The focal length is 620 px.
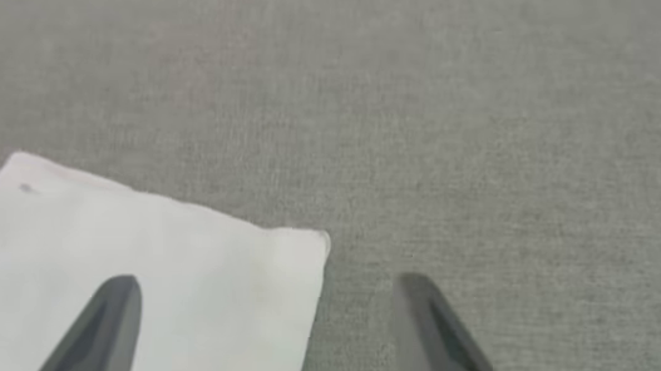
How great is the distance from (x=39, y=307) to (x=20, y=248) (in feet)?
0.063

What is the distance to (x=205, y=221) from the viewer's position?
181 millimetres

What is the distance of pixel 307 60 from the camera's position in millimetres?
246

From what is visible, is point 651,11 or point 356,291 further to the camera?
point 651,11

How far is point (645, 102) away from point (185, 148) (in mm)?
165

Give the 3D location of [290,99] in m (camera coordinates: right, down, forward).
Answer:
(-0.015, -0.033, 0.235)

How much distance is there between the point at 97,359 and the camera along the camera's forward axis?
0.275 feet

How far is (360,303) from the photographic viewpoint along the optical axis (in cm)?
19.0

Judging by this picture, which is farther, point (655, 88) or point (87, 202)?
point (655, 88)

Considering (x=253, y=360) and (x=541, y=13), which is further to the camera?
(x=541, y=13)

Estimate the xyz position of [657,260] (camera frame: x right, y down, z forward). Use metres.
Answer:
(0.099, 0.023, 0.201)

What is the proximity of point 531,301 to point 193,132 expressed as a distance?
12.7 cm

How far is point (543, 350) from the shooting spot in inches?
7.28

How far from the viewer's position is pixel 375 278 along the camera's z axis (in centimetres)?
19.5

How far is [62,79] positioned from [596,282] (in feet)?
0.685

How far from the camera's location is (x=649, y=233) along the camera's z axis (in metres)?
0.205

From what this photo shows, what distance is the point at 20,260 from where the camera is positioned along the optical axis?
0.551ft

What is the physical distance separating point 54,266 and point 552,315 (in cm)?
14.5

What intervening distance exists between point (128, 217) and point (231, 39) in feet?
0.347

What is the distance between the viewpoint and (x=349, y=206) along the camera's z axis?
20.9cm

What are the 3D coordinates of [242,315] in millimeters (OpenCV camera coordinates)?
(-24, 36, 170)
